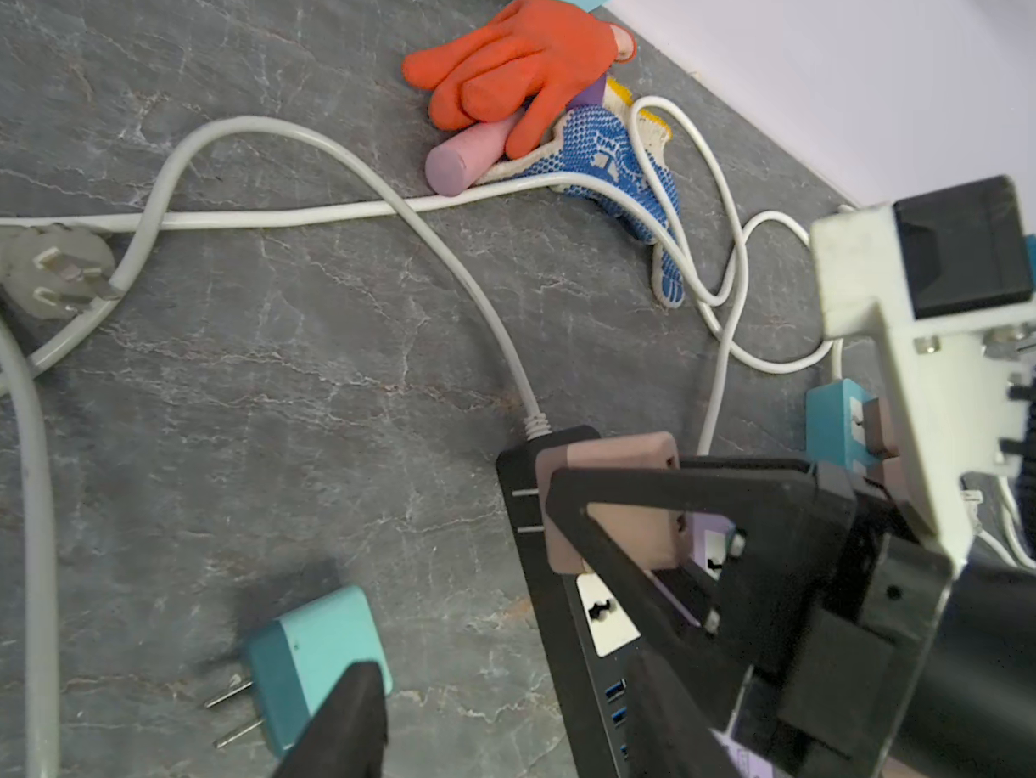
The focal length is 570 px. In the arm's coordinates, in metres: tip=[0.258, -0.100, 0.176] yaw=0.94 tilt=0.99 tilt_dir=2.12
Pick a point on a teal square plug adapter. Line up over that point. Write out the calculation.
Teal square plug adapter: pixel (313, 653)
Where the gripper would land: (293, 669)
Error right in the image ≈ 0.006 m
Error up in the image ≈ 0.005 m
Image right, in the arm's axes = (cos(yaw), sin(yaw)) = (cos(0.94), sin(0.94)) = (0.590, 0.808)
Image up, in the arm's axes = (-sin(yaw), cos(yaw)) = (-0.808, 0.590)
Move = error right * image right + error up * image up = 0.006 * (0.590, 0.808) + 0.005 * (-0.808, 0.590) = (-0.001, 0.008) m
Target = tip + move = (0.258, -0.100) + (-0.001, 0.008) = (0.257, -0.092) m
Length of the move = sqrt((-0.001)^2 + 0.008^2) = 0.008 m
Lined up already (within 0.02 m)? 0.008 < 0.02, so yes
